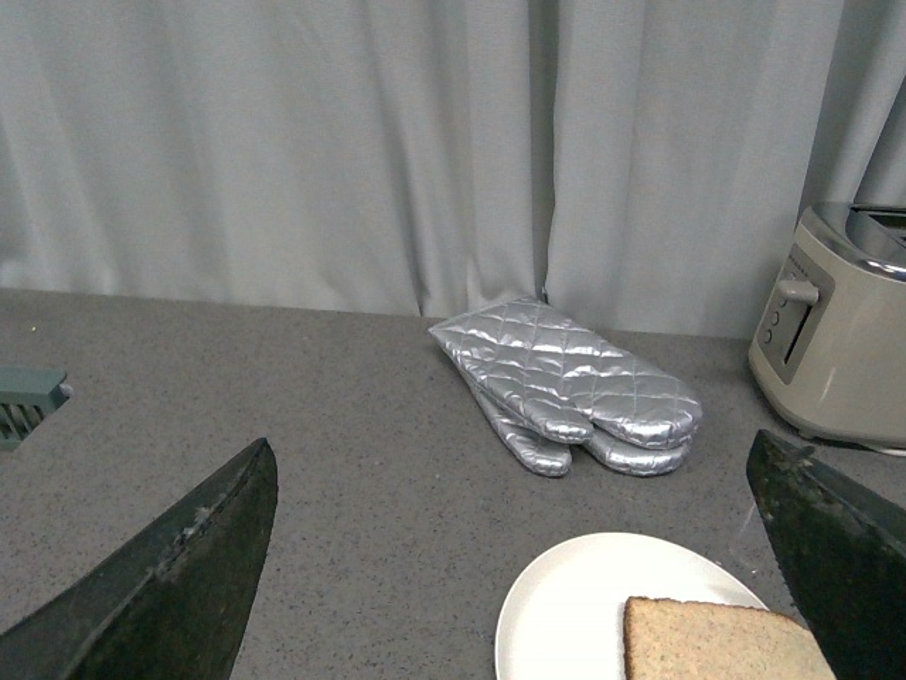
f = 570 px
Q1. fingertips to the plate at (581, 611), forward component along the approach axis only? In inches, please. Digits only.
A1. 6.4

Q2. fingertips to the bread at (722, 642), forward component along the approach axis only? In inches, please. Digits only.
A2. 5.2

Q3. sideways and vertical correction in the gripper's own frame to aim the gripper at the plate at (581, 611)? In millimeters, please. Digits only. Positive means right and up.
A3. [+77, -279]

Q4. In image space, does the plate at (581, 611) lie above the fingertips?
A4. No.

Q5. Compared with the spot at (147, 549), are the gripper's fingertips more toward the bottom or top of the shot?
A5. Top.

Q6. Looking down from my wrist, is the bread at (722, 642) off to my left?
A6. No.

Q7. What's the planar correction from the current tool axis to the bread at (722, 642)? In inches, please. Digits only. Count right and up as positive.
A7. [+6.3, -10.6]

